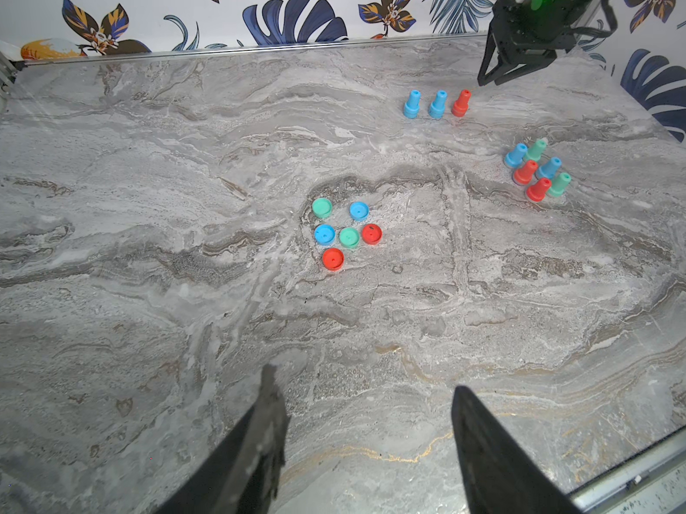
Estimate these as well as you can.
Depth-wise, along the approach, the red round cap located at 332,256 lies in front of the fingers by 252 mm.
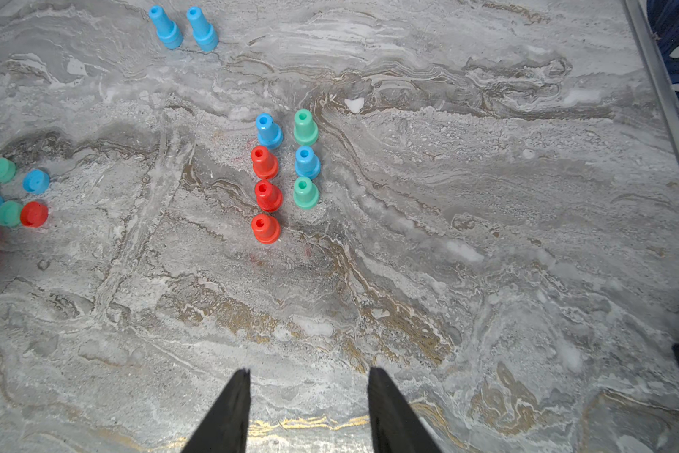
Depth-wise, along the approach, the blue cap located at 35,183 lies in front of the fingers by 241 mm.
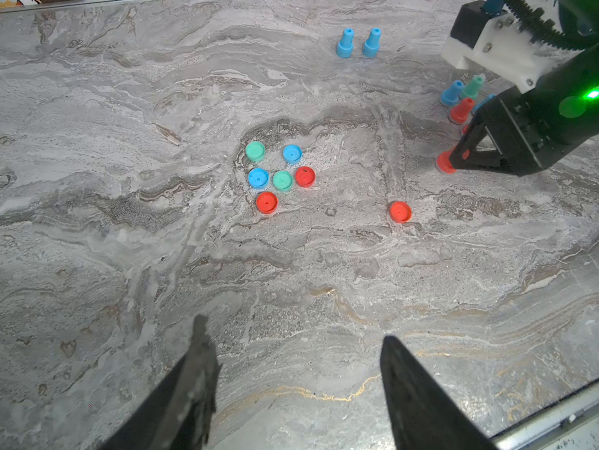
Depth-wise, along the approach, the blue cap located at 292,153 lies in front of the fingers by 305 mm.
